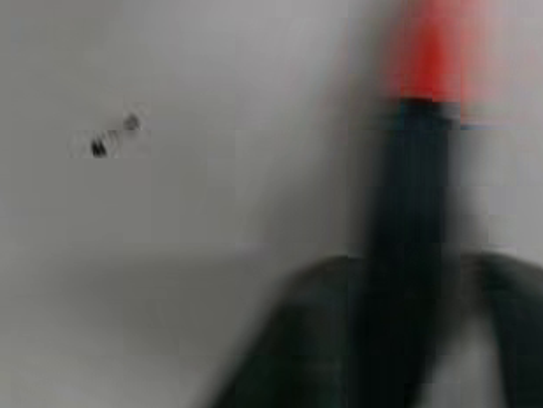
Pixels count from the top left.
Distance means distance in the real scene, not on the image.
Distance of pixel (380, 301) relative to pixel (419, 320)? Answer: 0.6 centimeters
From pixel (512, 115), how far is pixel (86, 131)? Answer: 6.4 centimeters
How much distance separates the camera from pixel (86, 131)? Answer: 11.2 centimeters
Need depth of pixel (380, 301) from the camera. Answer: 9.4 centimeters
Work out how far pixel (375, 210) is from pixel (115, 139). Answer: 4.2 centimeters
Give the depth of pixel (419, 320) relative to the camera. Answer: 9.4 centimeters
